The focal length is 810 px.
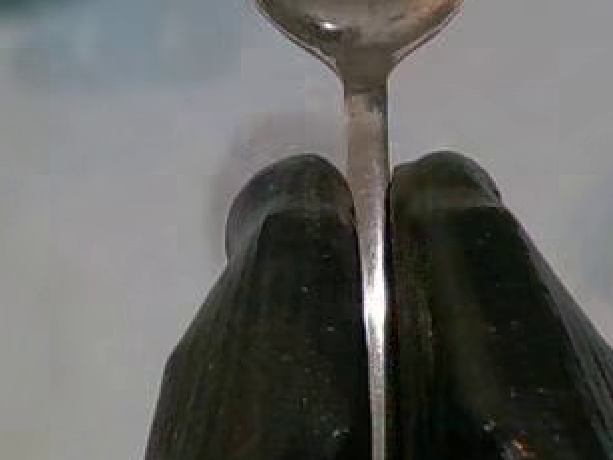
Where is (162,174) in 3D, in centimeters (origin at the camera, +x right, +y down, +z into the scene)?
(-3.3, -1.3, 18.7)

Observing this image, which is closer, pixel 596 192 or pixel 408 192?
pixel 408 192

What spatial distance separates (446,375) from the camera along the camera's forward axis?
0.066 metres

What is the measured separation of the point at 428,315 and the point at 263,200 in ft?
0.094

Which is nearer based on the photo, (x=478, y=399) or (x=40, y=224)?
(x=478, y=399)

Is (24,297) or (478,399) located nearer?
(478,399)

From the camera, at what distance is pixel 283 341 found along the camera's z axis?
66 millimetres

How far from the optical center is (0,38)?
222 mm

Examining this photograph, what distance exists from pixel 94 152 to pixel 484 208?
13.2 centimetres

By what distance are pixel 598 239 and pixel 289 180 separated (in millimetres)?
104

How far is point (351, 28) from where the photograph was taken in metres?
0.117

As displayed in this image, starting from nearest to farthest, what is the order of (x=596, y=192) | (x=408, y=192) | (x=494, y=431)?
1. (x=494, y=431)
2. (x=408, y=192)
3. (x=596, y=192)

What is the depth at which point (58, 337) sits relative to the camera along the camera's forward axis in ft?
0.516

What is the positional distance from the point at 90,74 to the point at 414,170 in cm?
13.8

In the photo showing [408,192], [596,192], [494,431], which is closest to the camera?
[494,431]

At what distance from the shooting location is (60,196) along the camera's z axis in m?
0.182

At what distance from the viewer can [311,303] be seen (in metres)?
0.069

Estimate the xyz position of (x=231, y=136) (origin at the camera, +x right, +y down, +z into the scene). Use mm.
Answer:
(-18, -23, 195)

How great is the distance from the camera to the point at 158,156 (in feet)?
0.625

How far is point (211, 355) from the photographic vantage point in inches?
2.66

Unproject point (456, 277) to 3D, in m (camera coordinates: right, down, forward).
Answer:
(0.013, 0.004, 0.071)

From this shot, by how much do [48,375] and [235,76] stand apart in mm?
93

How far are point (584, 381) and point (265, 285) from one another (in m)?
0.027
